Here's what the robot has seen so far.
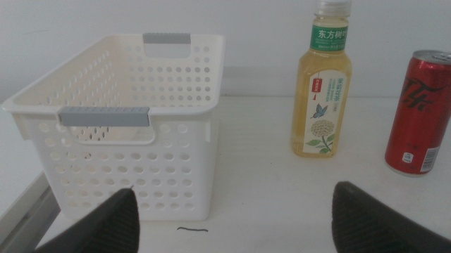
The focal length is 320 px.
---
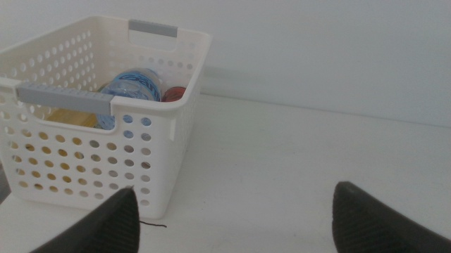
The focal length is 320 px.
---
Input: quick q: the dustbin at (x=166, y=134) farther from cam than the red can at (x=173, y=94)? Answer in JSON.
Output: {"value": false}
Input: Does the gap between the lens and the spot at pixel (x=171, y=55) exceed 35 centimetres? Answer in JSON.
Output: {"value": true}
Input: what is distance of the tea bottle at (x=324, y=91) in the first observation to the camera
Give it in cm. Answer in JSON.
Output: {"value_cm": 38.1}
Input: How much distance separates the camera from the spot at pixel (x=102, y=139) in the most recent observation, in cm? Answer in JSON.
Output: {"value_cm": 27.0}
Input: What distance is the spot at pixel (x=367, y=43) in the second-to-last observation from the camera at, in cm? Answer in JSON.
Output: {"value_cm": 56.3}
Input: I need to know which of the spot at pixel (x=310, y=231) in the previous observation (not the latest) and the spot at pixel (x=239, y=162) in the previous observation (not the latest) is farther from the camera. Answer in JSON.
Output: {"value": "spot at pixel (x=239, y=162) in the previous observation (not the latest)"}
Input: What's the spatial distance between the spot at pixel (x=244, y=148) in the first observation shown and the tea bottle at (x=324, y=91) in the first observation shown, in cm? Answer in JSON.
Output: {"value_cm": 14.6}
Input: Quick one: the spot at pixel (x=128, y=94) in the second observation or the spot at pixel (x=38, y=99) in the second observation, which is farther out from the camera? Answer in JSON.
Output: {"value": "spot at pixel (x=128, y=94) in the second observation"}
